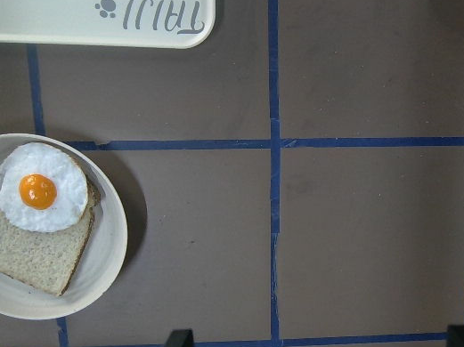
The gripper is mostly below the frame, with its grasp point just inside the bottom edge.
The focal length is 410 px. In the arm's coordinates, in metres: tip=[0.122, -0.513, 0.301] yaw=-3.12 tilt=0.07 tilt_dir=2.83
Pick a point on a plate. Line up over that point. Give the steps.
Plate: pixel (22, 302)
Spot straight below the gripper: (280, 202)
Error right in the image ≈ -0.286 m
Error up in the image ≈ -0.100 m
Image right, in the arm's axes = (cos(yaw), sin(yaw)) = (cos(-3.12), sin(-3.12)) = (-1.000, -0.022)
Image up, in the arm's axes = (-sin(yaw), cos(yaw)) = (0.022, -1.000)
Move = error right × image right + error up × image up = -0.286 × (-1.000, -0.022) + (-0.100) × (0.022, -1.000) = (0.284, 0.106) m
Goal = tip + move = (0.122, -0.513) + (0.284, 0.106) = (0.406, -0.407) m
Distance to move = √(0.284² + 0.106²) = 0.303 m
Lined up already (within 0.02 m)? 0.303 ≥ 0.02, so no
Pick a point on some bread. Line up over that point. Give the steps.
Bread: pixel (42, 260)
Spot straight below the gripper: (280, 202)
Error right in the image ≈ -0.255 m
Error up in the image ≈ -0.051 m
Image right, in the arm's axes = (cos(yaw), sin(yaw)) = (cos(-3.12), sin(-3.12)) = (-1.000, -0.022)
Image up, in the arm's axes = (-sin(yaw), cos(yaw)) = (0.022, -1.000)
Move = error right × image right + error up × image up = -0.255 × (-1.000, -0.022) + (-0.051) × (0.022, -1.000) = (0.254, 0.057) m
Goal = tip + move = (0.122, -0.513) + (0.254, 0.057) = (0.376, -0.456) m
Distance to move = √(0.254² + 0.057²) = 0.260 m
Lined up already (within 0.02 m)? 0.260 ≥ 0.02, so no
